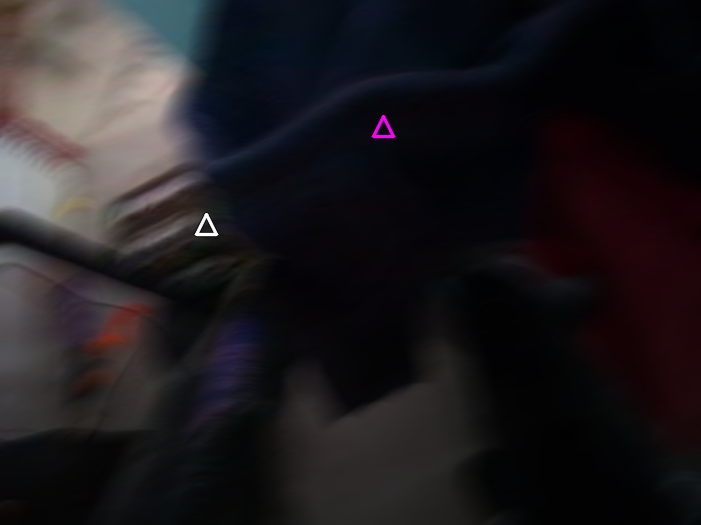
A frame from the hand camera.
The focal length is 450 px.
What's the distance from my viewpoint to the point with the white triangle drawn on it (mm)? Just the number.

745

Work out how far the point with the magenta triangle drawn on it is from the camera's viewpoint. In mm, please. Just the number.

70

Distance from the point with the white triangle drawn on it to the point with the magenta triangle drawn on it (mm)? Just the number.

723

